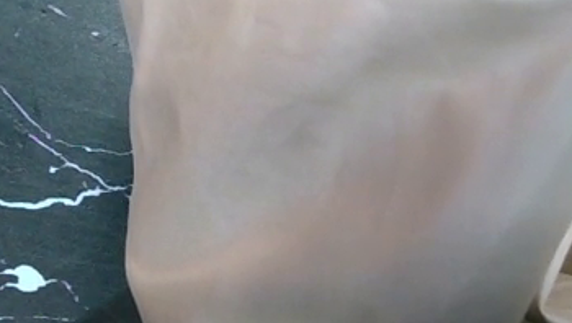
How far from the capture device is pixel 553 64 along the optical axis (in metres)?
0.071

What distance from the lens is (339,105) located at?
0.068 metres

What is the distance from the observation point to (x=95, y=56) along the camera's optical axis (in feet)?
0.468

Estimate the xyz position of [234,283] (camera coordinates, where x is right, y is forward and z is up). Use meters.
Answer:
(-0.005, 0.072, -0.012)

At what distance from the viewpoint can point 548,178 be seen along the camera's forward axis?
0.073m

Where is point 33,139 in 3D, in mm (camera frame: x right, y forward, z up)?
(-51, 145, 4)

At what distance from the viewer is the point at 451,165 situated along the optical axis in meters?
0.069

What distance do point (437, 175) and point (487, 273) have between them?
0.012m

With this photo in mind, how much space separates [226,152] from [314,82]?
0.011 meters

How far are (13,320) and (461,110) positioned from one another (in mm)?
118

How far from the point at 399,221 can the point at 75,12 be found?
96mm

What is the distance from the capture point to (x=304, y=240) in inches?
2.73

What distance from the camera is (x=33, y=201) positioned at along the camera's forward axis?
14.7 cm

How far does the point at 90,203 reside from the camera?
148mm

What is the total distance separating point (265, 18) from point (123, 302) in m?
0.056

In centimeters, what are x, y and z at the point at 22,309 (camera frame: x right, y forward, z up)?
(-5.6, 15.1, -3.1)

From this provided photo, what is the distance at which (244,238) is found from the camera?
2.81 inches
